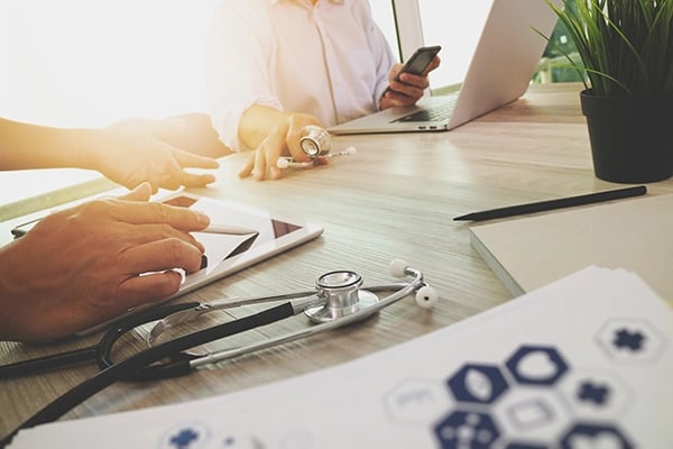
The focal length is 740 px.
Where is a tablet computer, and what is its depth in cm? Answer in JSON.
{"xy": [238, 237], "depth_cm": 64.4}
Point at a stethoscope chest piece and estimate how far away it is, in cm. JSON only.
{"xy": [340, 296], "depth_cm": 49.0}
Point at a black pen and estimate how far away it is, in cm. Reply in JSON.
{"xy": [554, 203], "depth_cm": 57.7}
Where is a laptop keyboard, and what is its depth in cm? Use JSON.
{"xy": [431, 112], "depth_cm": 108.9}
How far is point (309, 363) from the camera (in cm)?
45.0
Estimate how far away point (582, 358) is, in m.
0.36
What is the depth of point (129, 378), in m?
0.46
